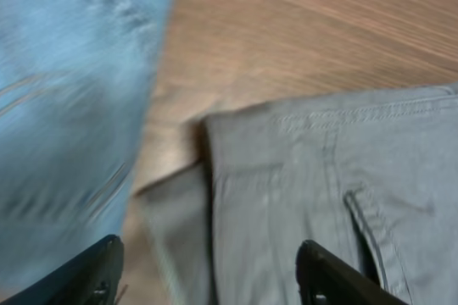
Input: In this wrist-cam shot, should you move up or down to point straight at the light-blue cloth @ [47, 62]?
Output: up
Input: Lateral offset, tool tip to the grey cloth @ [336, 164]?
Output: right 93 millimetres
Input: How much approach distance remains between the fingertips and the grey cloth @ [336, 164]?
Output: approximately 109 millimetres
Input: Estimate the left/right move needed to align the gripper with the light-blue cloth @ [47, 62].
Output: left 78 millimetres
Input: how far in front of the tool tip is the light-blue cloth @ [47, 62], along the approach
Output: approximately 66 millimetres
